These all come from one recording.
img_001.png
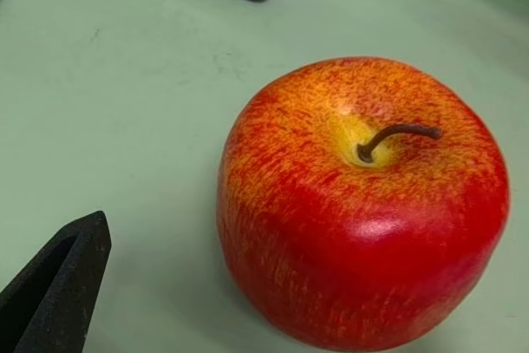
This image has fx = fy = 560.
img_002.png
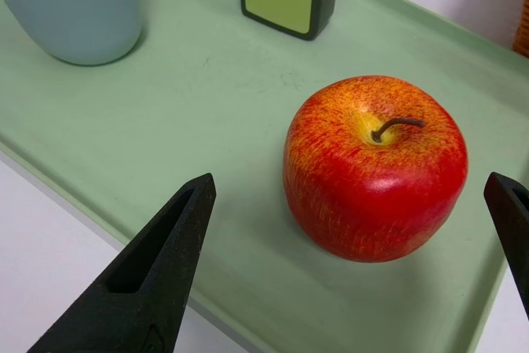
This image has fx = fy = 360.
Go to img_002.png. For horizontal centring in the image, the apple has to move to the left.
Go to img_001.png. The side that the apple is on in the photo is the right.
